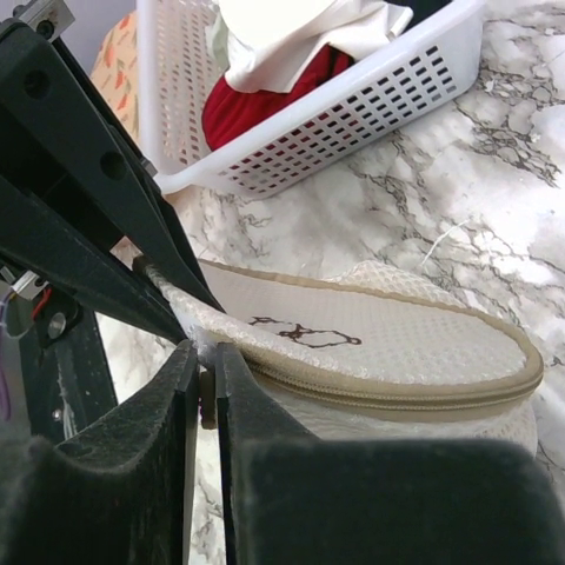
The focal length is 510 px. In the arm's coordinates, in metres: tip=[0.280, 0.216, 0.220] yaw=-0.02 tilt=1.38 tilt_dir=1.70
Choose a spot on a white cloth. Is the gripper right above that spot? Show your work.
White cloth: pixel (283, 30)
Spot straight below the gripper: (427, 439)
Gap right in the image ~ -0.022 m
Gap up in the image ~ 0.271 m
Image right, in the arm's axes = (cos(yaw), sin(yaw)) = (cos(-0.02), sin(-0.02)) = (1.000, -0.020)
Image up, in the arm's axes = (-sin(yaw), cos(yaw)) = (0.020, 1.000)
Move = gap right * image right + gap up * image up = -0.022 * (1.000, -0.020) + 0.271 * (0.020, 1.000) = (-0.017, 0.271) m
Goal = tip + move = (0.280, 0.216) + (-0.017, 0.271) = (0.263, 0.487) m
Length of the move = sqrt((-0.017)**2 + 0.271**2) = 0.272 m
Lined up (within 0.02 m)? 0.272 >= 0.02, so no
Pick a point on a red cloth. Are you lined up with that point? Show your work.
Red cloth: pixel (238, 111)
Spot straight below the gripper: (427, 439)
Gap right in the image ~ -0.085 m
Gap up in the image ~ 0.256 m
Image right, in the arm's axes = (cos(yaw), sin(yaw)) = (cos(-0.02), sin(-0.02)) = (1.000, -0.020)
Image up, in the arm's axes = (-sin(yaw), cos(yaw)) = (0.020, 1.000)
Move = gap right * image right + gap up * image up = -0.085 * (1.000, -0.020) + 0.256 * (0.020, 1.000) = (-0.080, 0.258) m
Goal = tip + move = (0.280, 0.216) + (-0.080, 0.258) = (0.200, 0.474) m
Length of the move = sqrt((-0.080)**2 + 0.258**2) = 0.270 m
Lined up (within 0.02 m)? 0.270 >= 0.02, so no
